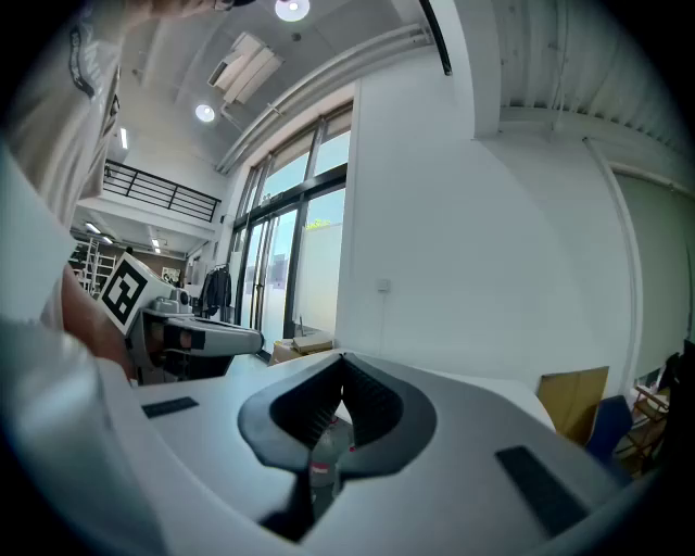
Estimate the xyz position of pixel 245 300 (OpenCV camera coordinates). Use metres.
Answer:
(-1.882, 0.440, 2.725)

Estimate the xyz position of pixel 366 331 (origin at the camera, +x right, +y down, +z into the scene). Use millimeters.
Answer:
(129, 389, 1114)

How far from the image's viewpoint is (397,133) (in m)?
1.16

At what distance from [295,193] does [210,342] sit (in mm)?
2482

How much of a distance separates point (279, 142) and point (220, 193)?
2.63 metres

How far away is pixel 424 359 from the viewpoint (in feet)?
2.89

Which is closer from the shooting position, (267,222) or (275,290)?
(275,290)

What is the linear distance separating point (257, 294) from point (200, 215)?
369.9 cm

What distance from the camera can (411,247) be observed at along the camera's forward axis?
102.3 cm

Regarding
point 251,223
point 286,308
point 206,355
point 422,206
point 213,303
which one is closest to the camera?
point 206,355

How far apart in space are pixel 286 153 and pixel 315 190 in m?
1.98

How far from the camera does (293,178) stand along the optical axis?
249.0 centimetres

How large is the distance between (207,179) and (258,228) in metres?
3.37

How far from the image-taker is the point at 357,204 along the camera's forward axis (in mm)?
1290

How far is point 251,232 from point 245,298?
1309 millimetres

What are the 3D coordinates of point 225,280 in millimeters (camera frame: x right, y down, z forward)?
(-2345, 82, 2709)

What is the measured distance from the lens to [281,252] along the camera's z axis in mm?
2285

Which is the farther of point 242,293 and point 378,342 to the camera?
point 242,293

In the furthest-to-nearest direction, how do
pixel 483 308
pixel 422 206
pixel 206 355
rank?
1. pixel 422 206
2. pixel 483 308
3. pixel 206 355

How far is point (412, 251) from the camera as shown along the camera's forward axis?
40.06 inches

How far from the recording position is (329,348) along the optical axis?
1132 millimetres

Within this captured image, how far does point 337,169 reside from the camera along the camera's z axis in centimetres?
178.7

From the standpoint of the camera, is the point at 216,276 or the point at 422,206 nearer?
the point at 422,206
